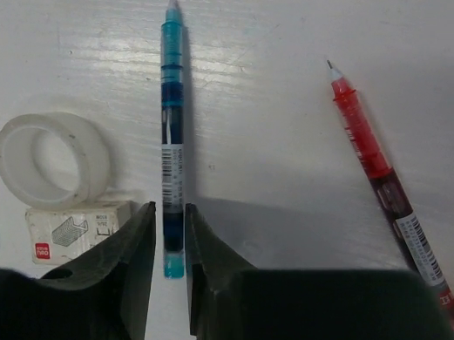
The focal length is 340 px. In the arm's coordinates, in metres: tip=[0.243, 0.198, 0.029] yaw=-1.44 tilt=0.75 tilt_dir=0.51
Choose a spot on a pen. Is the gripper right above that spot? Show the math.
Pen: pixel (387, 187)
Going straight down, the gripper lands at: (169, 212)
Gap right in the image ~ 0.086 m
Gap up in the image ~ 0.015 m
Image right, in the arm's axes = (cos(yaw), sin(yaw)) = (cos(-1.44), sin(-1.44)) = (0.130, -0.991)
Image up, in the arm's axes = (-sin(yaw), cos(yaw)) = (0.991, 0.130)
Move = gap right * image right + gap up * image up = 0.086 * (0.130, -0.991) + 0.015 * (0.991, 0.130) = (0.026, -0.083) m
Goal = tip + move = (0.243, 0.198) + (0.026, -0.083) = (0.269, 0.115) m
Distance to move = sqrt(0.026**2 + (-0.083)**2) = 0.087 m
Lined up (within 0.02 m)? 0.087 >= 0.02, so no
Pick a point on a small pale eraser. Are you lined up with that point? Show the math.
Small pale eraser: pixel (62, 235)
Going straight down, the gripper lands at: (169, 212)
Gap right in the image ~ -0.057 m
Gap up in the image ~ -0.019 m
Image right, in the arm's axes = (cos(yaw), sin(yaw)) = (cos(-1.44), sin(-1.44)) = (0.130, -0.991)
Image up, in the arm's axes = (-sin(yaw), cos(yaw)) = (0.991, 0.130)
Move = gap right * image right + gap up * image up = -0.057 * (0.130, -0.991) + (-0.019) * (0.991, 0.130) = (-0.026, 0.054) m
Goal = tip + move = (0.243, 0.198) + (-0.026, 0.054) = (0.217, 0.252) m
Distance to move = sqrt((-0.026)**2 + 0.054**2) = 0.060 m
Lined up (within 0.02 m)? 0.060 >= 0.02, so no
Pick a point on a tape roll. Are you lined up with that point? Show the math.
Tape roll: pixel (19, 166)
Going straight down, the gripper lands at: (169, 212)
Gap right in the image ~ -0.082 m
Gap up in the image ~ 0.015 m
Image right, in the arm's axes = (cos(yaw), sin(yaw)) = (cos(-1.44), sin(-1.44)) = (0.130, -0.991)
Image up, in the arm's axes = (-sin(yaw), cos(yaw)) = (0.991, 0.130)
Move = gap right * image right + gap up * image up = -0.082 * (0.130, -0.991) + 0.015 * (0.991, 0.130) = (0.004, 0.083) m
Goal = tip + move = (0.243, 0.198) + (0.004, 0.083) = (0.247, 0.281) m
Distance to move = sqrt(0.004**2 + 0.083**2) = 0.083 m
Lined up (within 0.02 m)? 0.083 >= 0.02, so no
